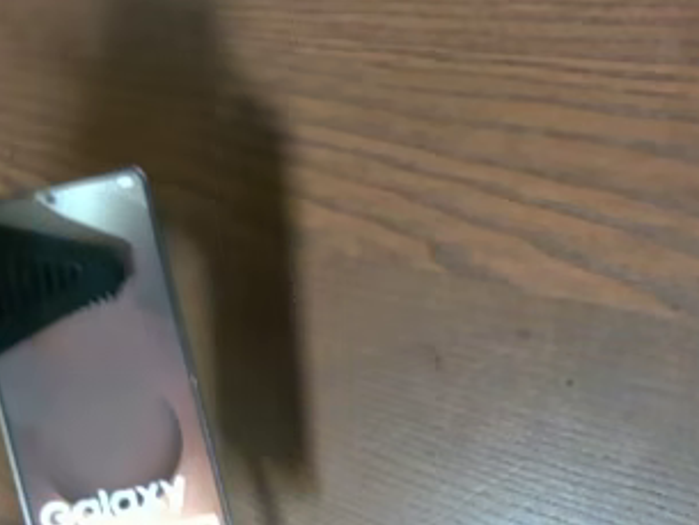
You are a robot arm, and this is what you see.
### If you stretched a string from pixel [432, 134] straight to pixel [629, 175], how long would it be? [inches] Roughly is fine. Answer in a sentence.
Going straight from pixel [432, 134] to pixel [629, 175] covers 3 in.

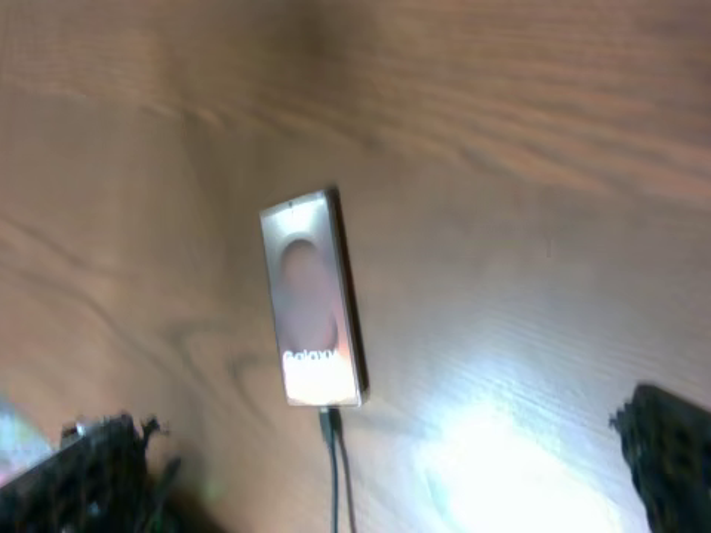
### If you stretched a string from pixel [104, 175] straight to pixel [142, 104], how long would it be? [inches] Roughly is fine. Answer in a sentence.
Going straight from pixel [104, 175] to pixel [142, 104] covers 4 in.

